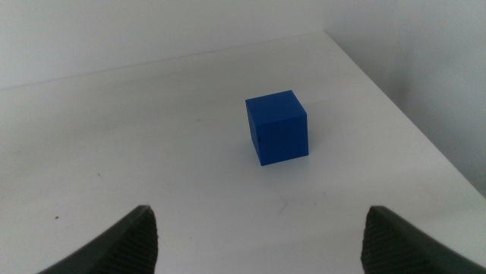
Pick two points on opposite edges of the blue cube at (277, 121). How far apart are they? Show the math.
Physical span ≈ 7.0 cm
Edges: (272, 94), (286, 160)
Span in the image = √((286 − 272)² + (160 − 94)²) = 67 px
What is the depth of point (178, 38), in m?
0.607
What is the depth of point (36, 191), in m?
0.372
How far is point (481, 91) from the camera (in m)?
0.454
